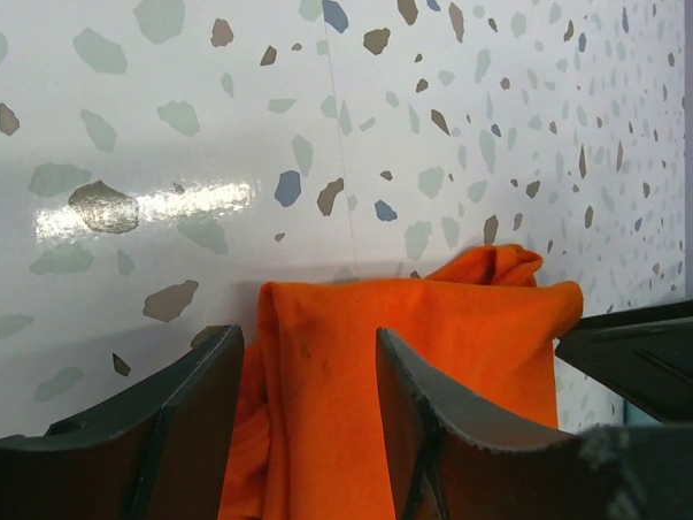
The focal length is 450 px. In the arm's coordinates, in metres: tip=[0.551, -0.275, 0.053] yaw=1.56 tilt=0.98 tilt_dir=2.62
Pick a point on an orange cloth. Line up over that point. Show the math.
Orange cloth: pixel (306, 472)
Spot straight below the gripper: (284, 327)
Gap right in the image ~ 0.007 m
Gap up in the image ~ -0.053 m
Image right, in the arm's axes = (cos(yaw), sin(yaw)) = (cos(1.56), sin(1.56)) = (0.011, 1.000)
Image up, in the arm's axes = (-sin(yaw), cos(yaw)) = (-1.000, 0.011)
Move = gap right * image right + gap up * image up = 0.007 * (0.011, 1.000) + (-0.053) * (-1.000, 0.011) = (0.053, 0.006) m
Goal = tip + move = (0.551, -0.275) + (0.053, 0.006) = (0.604, -0.269) m
Distance to move = sqrt(0.053**2 + 0.006**2) = 0.053 m
Lined up before the move (within 0.02 m)? 0.053 >= 0.02, so no
